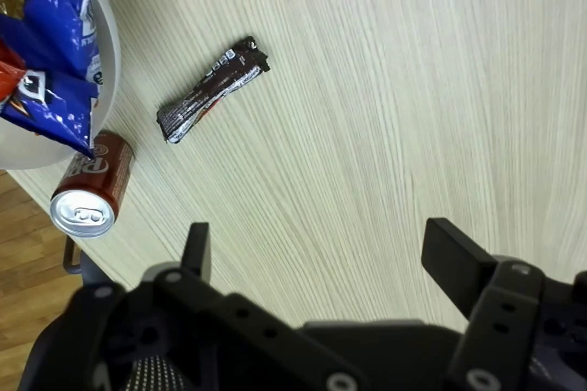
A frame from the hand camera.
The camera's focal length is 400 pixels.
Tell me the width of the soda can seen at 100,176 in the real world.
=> My estimate is 56 mm.
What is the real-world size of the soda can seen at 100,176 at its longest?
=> I'd say 112 mm.
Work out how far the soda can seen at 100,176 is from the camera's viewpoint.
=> Depth: 354 mm.
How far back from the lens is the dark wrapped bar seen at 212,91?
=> Depth: 377 mm.
